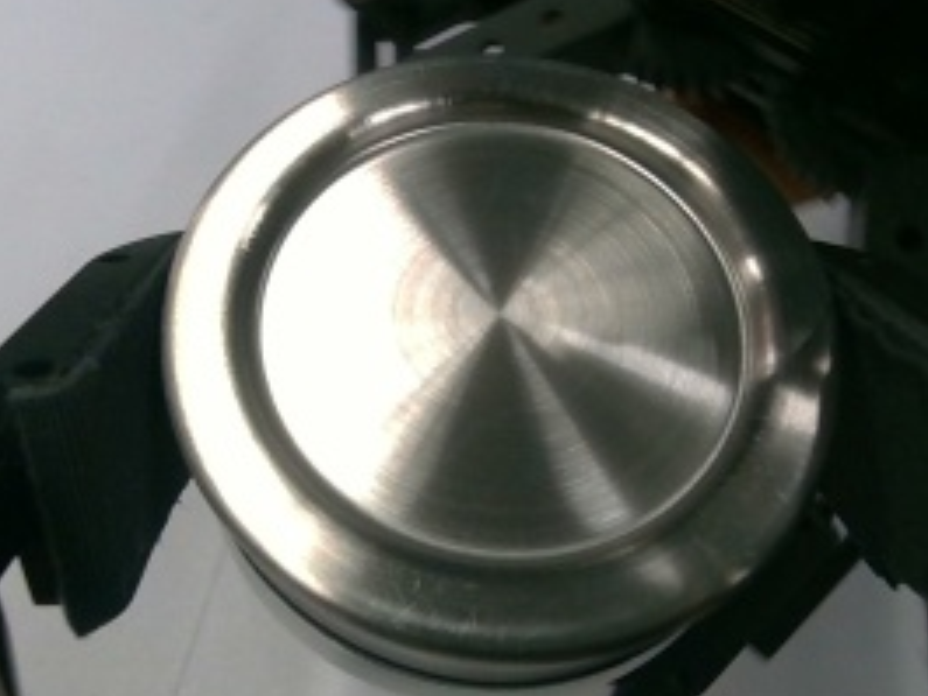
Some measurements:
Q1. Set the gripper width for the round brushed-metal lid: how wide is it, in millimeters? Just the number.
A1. 69

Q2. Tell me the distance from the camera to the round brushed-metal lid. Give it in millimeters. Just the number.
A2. 83

